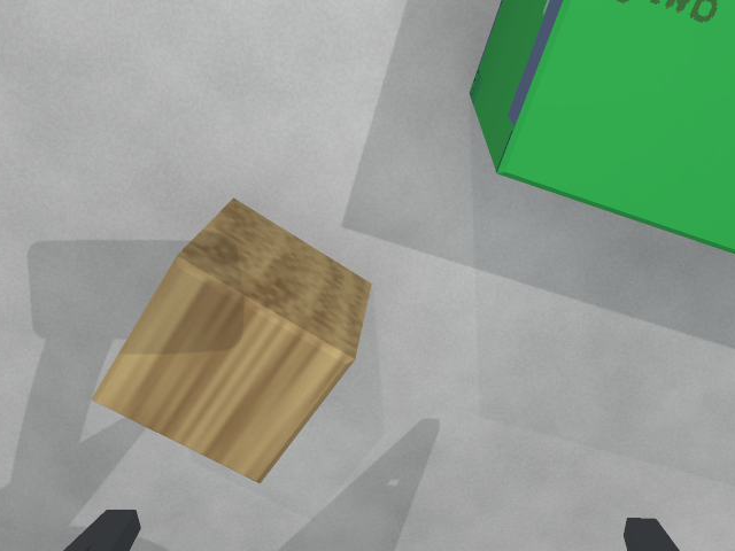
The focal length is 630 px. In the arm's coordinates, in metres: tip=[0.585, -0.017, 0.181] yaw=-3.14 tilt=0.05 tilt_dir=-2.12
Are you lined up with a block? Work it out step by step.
Block: at (239, 342)
Where the gripper would land: (404, 299)
Error right in the picture ~ -0.034 m
Error up in the picture ~ 0.011 m (as if seen from straight overhead; perspective puts the point's pixel below the landing spot)
Picture right, in the arm's axes = (cos(yaw), sin(yaw)) = (cos(-3.14), sin(-3.14)) = (-1.000, -0.002)
Picture up, in the arm's axes = (-sin(yaw), cos(yaw)) = (0.002, -1.000)
Move = error right * picture right + error up * picture up = -0.034 * (-1.000, -0.002) + 0.011 * (0.002, -1.000) = (0.034, -0.011) m
Goal = tip + move = (0.585, -0.017) + (0.034, -0.011) = (0.619, -0.028) m
Length of the move = sqrt(0.034**2 + (-0.011)**2) = 0.036 m
Lined up (within 0.02 m)? 0.036 >= 0.02, so no
